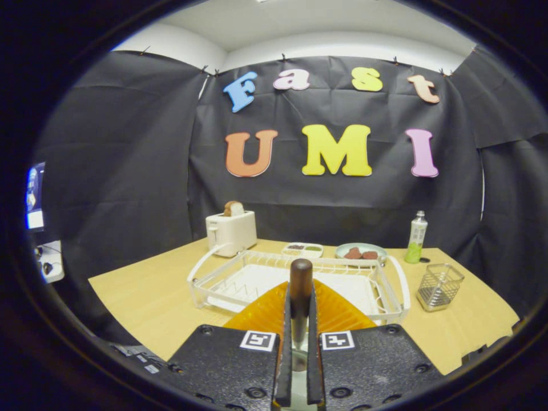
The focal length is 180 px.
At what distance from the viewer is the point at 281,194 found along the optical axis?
3.029 feet

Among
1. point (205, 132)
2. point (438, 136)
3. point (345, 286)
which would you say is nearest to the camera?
point (345, 286)

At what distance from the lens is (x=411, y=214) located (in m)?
0.70

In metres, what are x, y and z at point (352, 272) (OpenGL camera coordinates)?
(0.221, -0.224, -0.465)

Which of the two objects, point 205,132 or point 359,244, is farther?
point 205,132

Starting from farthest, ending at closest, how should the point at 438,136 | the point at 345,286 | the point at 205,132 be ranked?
the point at 205,132, the point at 438,136, the point at 345,286

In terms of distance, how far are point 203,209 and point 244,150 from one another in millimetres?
464

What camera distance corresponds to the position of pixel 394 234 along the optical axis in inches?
29.04

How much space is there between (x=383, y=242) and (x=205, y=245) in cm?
82.4

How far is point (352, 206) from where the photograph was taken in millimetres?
808

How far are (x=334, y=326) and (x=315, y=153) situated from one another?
0.88 meters

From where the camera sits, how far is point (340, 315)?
0.08 meters

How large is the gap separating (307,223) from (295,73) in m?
1.05

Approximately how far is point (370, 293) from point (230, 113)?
1231mm

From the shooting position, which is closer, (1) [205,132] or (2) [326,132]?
(2) [326,132]

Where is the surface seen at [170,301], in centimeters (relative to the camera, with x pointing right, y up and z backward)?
(-24.8, -24.2, -31.3)

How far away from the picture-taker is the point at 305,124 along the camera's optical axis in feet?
2.81

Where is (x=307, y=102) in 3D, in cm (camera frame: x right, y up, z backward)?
(15.6, 64.7, -84.1)

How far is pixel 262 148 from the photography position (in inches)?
36.89

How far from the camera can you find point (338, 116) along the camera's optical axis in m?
0.79

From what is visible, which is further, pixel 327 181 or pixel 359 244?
pixel 327 181

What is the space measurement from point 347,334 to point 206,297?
1.153ft

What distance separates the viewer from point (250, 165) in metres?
0.96
